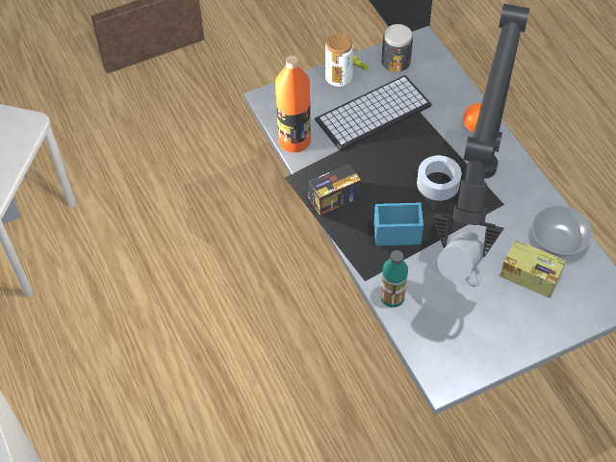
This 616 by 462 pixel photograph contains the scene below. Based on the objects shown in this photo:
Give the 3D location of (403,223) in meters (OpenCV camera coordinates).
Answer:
(0.246, -0.019, 2.687)

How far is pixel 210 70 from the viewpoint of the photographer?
405.8 cm

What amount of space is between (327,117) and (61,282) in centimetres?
119.4

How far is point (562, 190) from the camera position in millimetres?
3712

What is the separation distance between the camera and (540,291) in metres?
2.56

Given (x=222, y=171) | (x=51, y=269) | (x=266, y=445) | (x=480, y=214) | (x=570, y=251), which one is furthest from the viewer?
(x=222, y=171)

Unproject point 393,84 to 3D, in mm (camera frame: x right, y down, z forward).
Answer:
(239, -412, 2941)

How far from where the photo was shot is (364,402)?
325.6cm

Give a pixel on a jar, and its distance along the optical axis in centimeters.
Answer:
(339, 59), 286.4 centimeters

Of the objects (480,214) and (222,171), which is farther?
(222,171)

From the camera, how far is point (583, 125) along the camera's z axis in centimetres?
387.9

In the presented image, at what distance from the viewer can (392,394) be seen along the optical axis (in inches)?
128.79

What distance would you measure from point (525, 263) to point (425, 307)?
0.26m

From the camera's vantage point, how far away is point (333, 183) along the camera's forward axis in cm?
267.1

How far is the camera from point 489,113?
2.24 metres

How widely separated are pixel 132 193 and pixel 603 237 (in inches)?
65.04

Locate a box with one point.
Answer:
(532, 269)

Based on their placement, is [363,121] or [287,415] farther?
[287,415]

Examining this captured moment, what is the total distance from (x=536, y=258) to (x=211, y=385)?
1215mm
